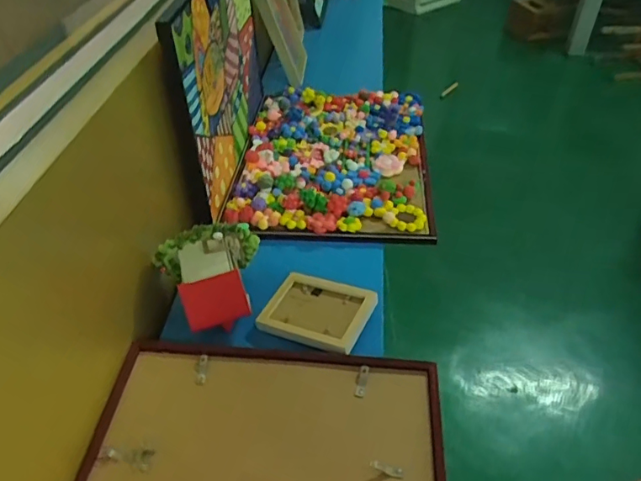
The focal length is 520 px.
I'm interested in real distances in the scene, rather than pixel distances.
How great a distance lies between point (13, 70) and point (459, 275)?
5.472 ft

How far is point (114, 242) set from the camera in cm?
73.2

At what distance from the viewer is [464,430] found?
144.4 cm

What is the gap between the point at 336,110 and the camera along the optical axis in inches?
46.81

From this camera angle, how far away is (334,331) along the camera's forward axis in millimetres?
734

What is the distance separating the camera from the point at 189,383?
683 mm

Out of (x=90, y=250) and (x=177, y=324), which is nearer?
(x=90, y=250)

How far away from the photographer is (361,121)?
116.8cm

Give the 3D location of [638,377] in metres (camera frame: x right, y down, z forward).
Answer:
(0.951, 0.412, 1.546)

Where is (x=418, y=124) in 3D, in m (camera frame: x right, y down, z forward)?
(0.216, -0.255, 1.138)

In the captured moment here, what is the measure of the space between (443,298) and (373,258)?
3.536 ft

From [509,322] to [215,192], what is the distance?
1.137 m

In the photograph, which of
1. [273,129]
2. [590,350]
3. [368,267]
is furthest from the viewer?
[590,350]

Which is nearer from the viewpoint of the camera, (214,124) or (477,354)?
(214,124)

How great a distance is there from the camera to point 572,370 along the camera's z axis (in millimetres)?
1562

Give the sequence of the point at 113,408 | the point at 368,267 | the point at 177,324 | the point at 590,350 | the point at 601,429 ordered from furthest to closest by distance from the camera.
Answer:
the point at 590,350, the point at 601,429, the point at 368,267, the point at 177,324, the point at 113,408

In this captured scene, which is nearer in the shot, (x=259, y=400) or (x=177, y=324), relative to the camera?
(x=259, y=400)

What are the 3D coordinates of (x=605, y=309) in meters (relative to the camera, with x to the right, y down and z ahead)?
(0.958, 0.233, 1.737)

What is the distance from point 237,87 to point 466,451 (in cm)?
110.2

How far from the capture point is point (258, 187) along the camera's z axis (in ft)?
3.289

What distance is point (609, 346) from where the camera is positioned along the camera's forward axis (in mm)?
1640

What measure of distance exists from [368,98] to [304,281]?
560mm

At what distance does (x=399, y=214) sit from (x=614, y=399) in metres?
1.028
